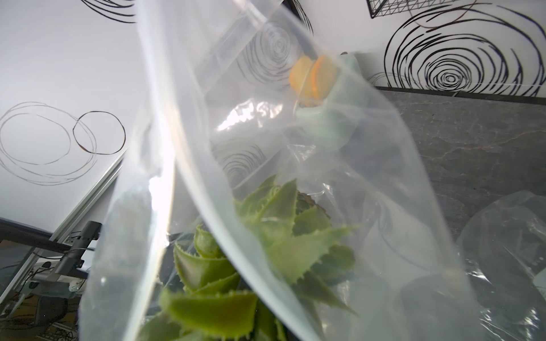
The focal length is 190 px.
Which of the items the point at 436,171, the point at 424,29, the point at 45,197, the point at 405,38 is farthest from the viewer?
the point at 45,197

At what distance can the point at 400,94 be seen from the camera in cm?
56.9

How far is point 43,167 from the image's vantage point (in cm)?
51.2

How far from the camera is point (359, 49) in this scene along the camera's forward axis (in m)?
0.610

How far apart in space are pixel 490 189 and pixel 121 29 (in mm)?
880

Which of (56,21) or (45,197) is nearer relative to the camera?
(56,21)

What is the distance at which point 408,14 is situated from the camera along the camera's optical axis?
1.466ft

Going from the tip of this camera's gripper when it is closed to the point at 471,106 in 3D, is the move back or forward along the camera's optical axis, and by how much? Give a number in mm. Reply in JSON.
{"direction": "forward", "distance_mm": 342}

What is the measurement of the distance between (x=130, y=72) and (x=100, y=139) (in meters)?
0.199

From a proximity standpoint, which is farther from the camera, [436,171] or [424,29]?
[424,29]

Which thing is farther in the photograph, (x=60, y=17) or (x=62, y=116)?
(x=62, y=116)

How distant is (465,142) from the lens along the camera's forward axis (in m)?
0.407

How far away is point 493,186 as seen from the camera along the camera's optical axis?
1.141 ft

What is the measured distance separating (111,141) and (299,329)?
0.703 metres

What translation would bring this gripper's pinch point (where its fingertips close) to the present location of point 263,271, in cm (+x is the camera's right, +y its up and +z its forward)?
(-0.3, 0.8, -1.1)

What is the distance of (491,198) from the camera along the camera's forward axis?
341mm

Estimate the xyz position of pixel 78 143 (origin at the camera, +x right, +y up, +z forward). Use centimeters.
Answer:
(-52.8, 6.8, 52.9)

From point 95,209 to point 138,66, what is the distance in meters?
0.432

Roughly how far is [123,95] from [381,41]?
0.747 meters

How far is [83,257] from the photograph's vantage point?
14.16 inches

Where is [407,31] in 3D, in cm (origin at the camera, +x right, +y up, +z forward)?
(35.1, 32.3, 47.6)

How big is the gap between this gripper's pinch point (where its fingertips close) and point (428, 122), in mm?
580

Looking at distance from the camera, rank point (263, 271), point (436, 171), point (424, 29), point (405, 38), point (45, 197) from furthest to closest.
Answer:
point (45, 197) > point (405, 38) > point (424, 29) > point (436, 171) > point (263, 271)

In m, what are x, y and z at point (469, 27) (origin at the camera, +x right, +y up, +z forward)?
(0.417, 0.272, 0.391)

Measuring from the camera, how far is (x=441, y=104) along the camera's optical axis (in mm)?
480

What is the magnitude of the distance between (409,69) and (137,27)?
756 mm

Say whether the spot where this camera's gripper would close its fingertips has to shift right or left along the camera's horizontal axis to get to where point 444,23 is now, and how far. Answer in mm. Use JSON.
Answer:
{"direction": "right", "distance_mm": 386}
